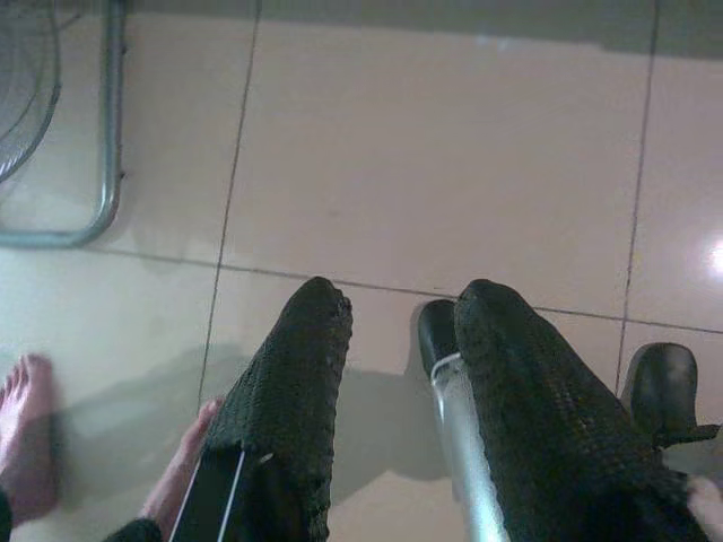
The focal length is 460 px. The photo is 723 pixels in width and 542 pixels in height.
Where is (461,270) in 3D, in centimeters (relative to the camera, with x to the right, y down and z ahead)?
(13.8, 0.0, 65.3)

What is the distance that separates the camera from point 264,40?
0.713 meters

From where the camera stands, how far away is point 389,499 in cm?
64.8

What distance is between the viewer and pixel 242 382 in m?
0.070

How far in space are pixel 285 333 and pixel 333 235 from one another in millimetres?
606

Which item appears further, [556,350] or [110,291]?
[110,291]

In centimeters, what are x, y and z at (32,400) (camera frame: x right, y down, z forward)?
(-51.4, 20.1, 70.9)

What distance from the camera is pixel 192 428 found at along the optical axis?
25.38 inches

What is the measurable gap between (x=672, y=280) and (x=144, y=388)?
2.578ft

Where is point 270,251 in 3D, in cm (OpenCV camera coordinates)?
(-14.0, -2.9, 69.1)

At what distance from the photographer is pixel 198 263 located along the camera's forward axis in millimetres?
707

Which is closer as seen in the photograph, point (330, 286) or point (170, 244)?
point (330, 286)

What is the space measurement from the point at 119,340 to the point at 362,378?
390 millimetres

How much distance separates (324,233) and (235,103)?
0.250m

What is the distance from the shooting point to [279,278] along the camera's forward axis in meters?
0.687

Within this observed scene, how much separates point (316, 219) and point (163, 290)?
266 millimetres

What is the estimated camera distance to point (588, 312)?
629 mm

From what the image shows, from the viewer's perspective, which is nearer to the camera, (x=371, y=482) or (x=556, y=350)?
(x=556, y=350)

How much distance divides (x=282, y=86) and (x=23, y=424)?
0.649 m

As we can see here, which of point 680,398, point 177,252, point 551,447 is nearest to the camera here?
point 551,447

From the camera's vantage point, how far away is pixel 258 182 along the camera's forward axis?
69.9 centimetres

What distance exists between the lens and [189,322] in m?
0.706

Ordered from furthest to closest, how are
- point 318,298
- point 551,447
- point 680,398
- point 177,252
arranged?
1. point 177,252
2. point 680,398
3. point 318,298
4. point 551,447
